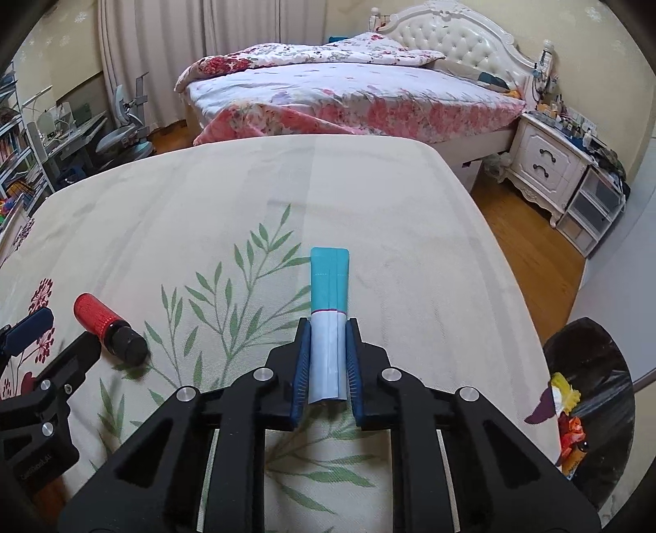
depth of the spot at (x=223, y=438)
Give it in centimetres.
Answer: The depth is 4.7 cm.
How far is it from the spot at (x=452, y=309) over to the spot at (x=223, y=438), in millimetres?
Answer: Around 132 mm, point to point.
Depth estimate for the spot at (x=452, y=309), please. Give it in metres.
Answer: Its depth is about 0.134 m.
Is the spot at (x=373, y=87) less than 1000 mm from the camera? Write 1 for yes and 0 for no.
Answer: 1
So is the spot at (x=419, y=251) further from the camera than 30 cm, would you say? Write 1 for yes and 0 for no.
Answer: 0
